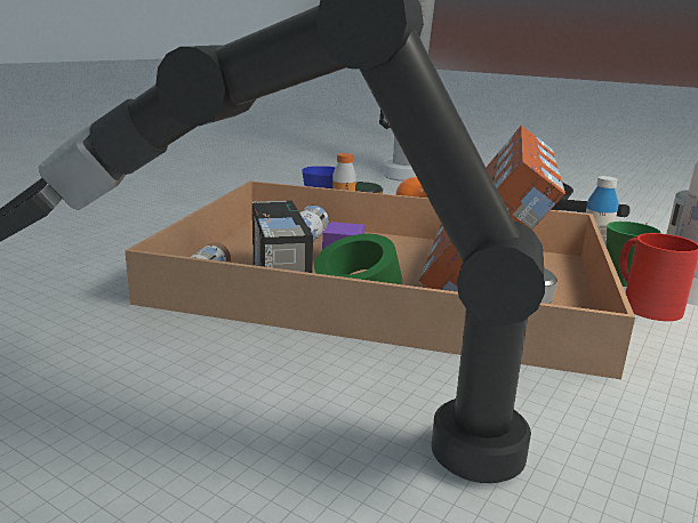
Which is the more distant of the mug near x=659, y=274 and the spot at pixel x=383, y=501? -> The mug near x=659, y=274.
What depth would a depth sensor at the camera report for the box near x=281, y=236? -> 29.8 inches.
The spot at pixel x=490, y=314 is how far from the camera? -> 18.0 inches.
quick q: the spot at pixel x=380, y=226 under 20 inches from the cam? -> Nope.
